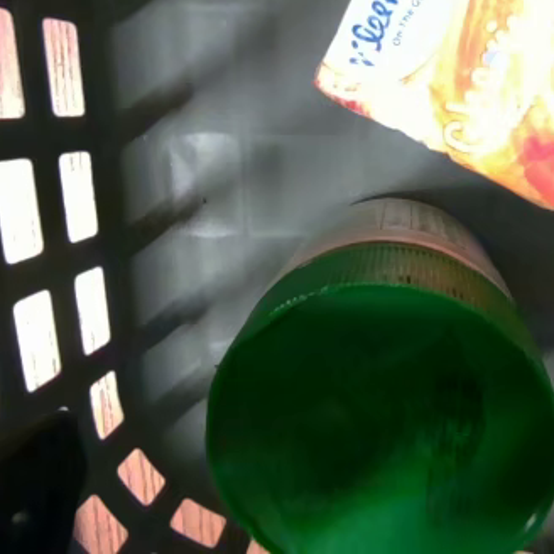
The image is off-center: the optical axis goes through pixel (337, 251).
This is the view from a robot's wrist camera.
- What is the vector from the point where the gripper's fingertips close together to the orange packet? Camera axes: x right, y down, z forward. Unit: inches.
= (1.5, -3.1, 1.3)
